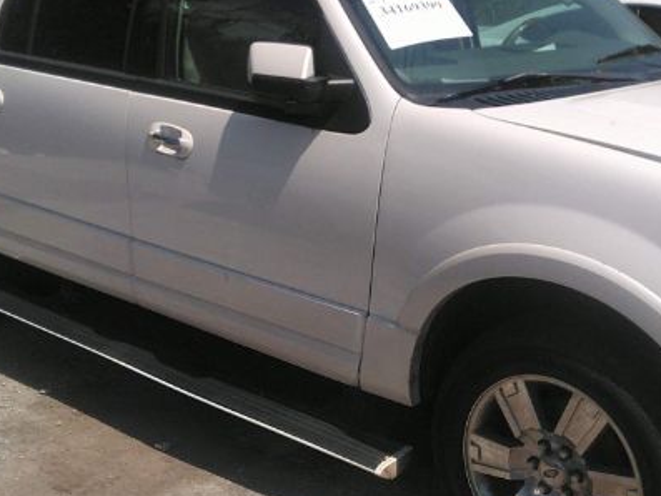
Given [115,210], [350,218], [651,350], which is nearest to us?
[651,350]

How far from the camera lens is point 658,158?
3.03 meters

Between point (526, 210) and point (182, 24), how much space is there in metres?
1.67

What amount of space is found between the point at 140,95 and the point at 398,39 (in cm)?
107

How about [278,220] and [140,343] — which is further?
[140,343]

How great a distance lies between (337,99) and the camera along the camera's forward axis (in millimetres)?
3614

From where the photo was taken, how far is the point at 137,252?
14.4 ft

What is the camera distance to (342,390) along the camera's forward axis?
4779mm

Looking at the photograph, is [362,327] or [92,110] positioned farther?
[92,110]

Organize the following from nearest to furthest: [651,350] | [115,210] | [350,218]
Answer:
[651,350]
[350,218]
[115,210]

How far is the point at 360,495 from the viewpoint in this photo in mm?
4140

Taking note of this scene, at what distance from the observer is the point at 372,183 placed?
354 cm

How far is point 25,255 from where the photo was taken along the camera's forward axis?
16.6 feet

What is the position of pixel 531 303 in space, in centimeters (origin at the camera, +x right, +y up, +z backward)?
(56, -16, -328)

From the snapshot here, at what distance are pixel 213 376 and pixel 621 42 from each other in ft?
6.37

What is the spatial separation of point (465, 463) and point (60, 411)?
204 centimetres

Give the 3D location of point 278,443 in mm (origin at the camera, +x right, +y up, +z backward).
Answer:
(-193, -749, -4595)

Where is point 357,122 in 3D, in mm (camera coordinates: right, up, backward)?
(82, 381, -3609)

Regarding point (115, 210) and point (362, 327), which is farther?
point (115, 210)

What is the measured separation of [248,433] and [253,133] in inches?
53.6

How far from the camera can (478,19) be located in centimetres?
404

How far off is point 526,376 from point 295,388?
1770 millimetres

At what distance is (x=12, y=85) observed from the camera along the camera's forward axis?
491 cm
